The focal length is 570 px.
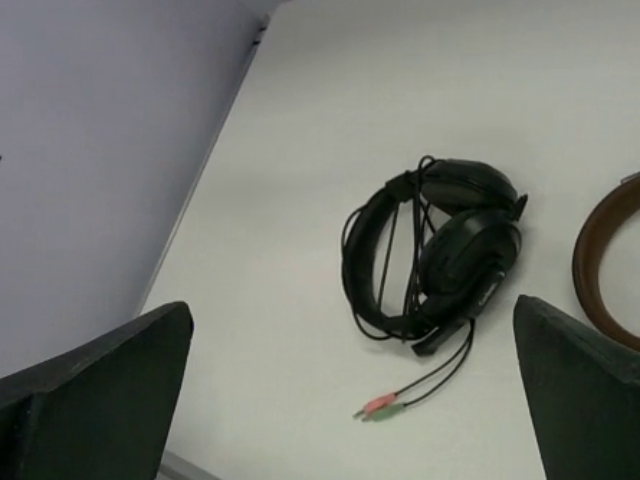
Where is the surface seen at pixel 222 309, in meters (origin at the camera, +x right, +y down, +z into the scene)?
(-0.116, 0.084, 0.697)

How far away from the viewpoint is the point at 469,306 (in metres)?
0.447

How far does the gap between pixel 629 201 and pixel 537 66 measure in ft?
0.670

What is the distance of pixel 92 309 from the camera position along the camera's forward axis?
0.839 meters

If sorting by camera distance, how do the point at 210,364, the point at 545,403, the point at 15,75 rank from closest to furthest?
the point at 545,403 < the point at 210,364 < the point at 15,75

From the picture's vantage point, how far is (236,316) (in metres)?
0.674

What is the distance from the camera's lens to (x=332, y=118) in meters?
0.722

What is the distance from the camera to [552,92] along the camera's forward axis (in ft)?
1.727

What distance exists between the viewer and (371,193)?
621 mm

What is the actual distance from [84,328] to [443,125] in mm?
575

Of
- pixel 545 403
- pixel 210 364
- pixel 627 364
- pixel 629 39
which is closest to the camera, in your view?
pixel 627 364

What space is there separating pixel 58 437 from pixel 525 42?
597mm

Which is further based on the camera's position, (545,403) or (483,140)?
(483,140)

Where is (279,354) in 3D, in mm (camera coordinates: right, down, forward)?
(-41, 120, 605)

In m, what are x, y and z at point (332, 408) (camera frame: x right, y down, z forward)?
(0.013, 0.158, 0.531)

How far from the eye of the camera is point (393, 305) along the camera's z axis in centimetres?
53.8

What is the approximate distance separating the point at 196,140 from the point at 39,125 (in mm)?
240

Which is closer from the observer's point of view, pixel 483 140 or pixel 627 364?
pixel 627 364

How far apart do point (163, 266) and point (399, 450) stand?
0.469m

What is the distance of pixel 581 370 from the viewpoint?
0.331 ft

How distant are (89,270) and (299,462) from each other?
0.462 metres

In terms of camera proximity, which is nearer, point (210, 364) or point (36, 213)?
point (210, 364)

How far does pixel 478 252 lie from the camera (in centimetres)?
43.5
